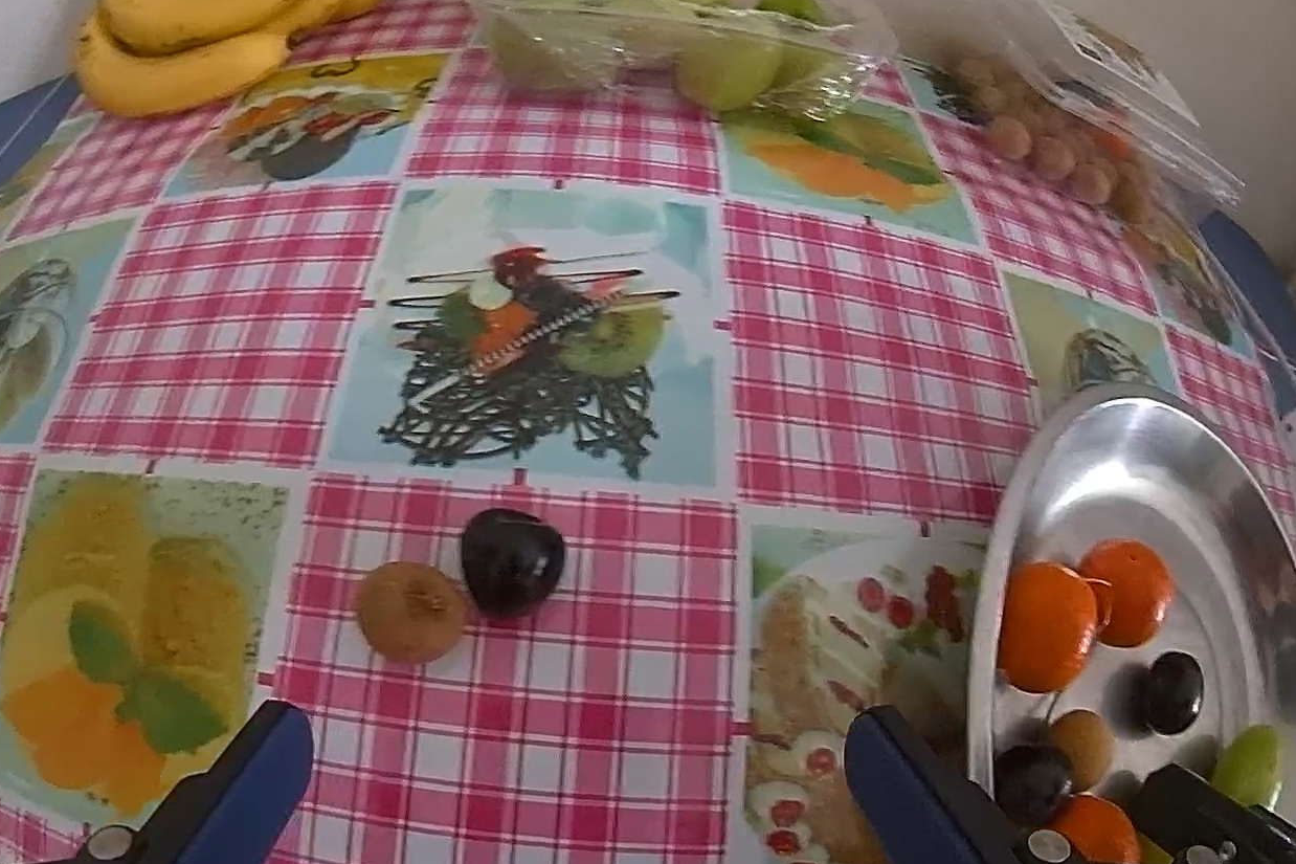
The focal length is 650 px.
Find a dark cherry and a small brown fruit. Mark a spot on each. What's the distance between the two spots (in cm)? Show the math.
Dark cherry: pixel (512, 553), depth ≈ 15.1 cm
Small brown fruit: pixel (407, 604), depth ≈ 14.4 cm
Difference across the image ≈ 2.7 cm
Depth difference = 15.1 − 14.4 = 0.7 cm
Straight-line distance = √(difference across the image² + depth difference²) = √(2.7² + 0.7²) = 2.8 cm
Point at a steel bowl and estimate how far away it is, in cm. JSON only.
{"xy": [1123, 463], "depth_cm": 17.7}
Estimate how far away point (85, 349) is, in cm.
19.9
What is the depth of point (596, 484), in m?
0.181
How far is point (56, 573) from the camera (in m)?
0.166
